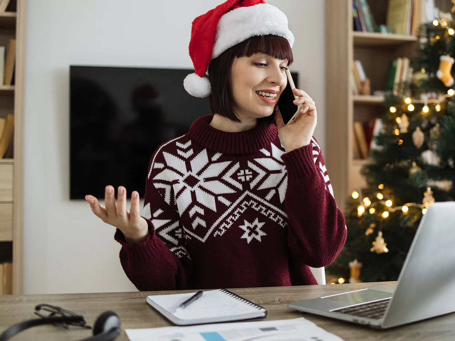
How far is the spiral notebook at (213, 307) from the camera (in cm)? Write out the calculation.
Edges: (146, 298), (265, 314)
Real span ≈ 18.8 cm
Span in pixels = √((265 - 146)² + (314 - 298)²) = 120 px
Focal length ≈ 510 px
Depth = focal length · real span / span in pixels = 510 · 18.8 / 120 = 79.9 cm
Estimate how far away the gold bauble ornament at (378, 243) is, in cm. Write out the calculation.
Edges: (379, 231), (379, 253)
Real span ≈ 10.1 cm
Span in pixels = 253 - 231 = 22 px
Depth = focal length · real span / span in pixels = 510 · 10.1 / 22 = 234.1 cm
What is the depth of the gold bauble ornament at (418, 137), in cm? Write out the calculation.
Edges: (418, 127), (418, 148)
Real span ≈ 9.4 cm
Span in pixels = 148 - 127 = 21 px
Depth = focal length · real span / span in pixels = 510 · 9.4 / 21 = 228.3 cm
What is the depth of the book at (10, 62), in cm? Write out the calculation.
Edges: (12, 39), (7, 85)
Real span ≈ 24.4 cm
Span in pixels = √((12 - 7)² + (85 - 39)²) = 46 px
Depth = focal length · real span / span in pixels = 510 · 24.4 / 46 = 270.5 cm
